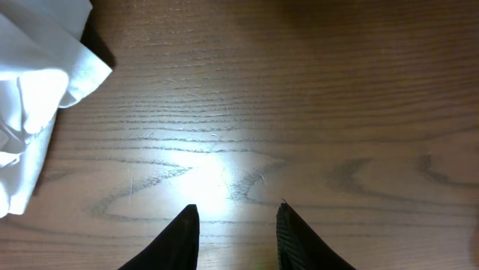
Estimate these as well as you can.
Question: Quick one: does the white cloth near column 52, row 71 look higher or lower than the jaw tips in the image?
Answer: Higher.

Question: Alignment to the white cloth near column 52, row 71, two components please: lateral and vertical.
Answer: 13.1 cm left and 4.1 cm up.

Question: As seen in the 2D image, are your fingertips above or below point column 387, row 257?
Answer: Above.

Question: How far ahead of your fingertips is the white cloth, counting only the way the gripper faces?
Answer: 9.9 cm.

